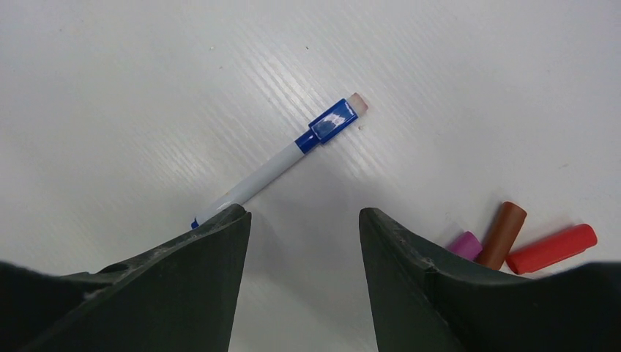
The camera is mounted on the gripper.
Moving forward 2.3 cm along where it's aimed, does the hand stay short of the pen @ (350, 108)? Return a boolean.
True
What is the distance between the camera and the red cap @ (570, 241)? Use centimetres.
15.7 cm
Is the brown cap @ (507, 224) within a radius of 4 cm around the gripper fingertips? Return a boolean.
False
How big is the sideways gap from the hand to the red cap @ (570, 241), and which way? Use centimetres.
Right by 13.4 cm
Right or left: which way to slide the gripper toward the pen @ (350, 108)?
Right
